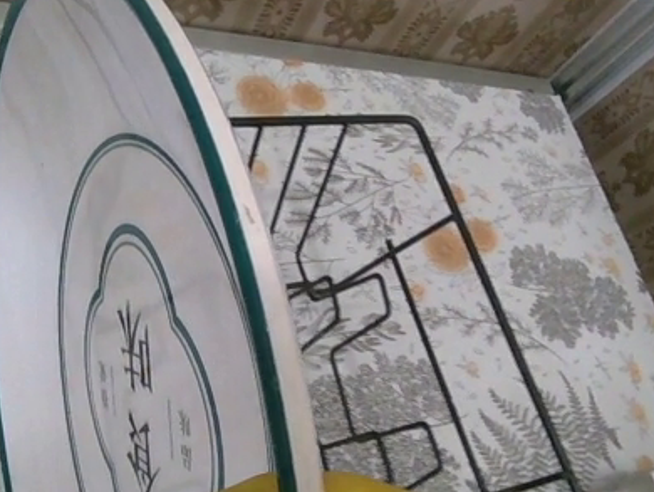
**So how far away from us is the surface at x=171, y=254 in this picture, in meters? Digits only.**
0.141

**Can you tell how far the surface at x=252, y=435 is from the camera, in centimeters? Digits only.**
11.8

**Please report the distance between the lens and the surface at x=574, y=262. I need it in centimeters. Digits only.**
56.7

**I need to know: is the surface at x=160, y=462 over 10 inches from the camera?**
no

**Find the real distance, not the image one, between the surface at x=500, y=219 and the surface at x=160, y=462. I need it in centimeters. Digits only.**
44.2

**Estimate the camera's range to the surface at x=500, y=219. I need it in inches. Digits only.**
21.7

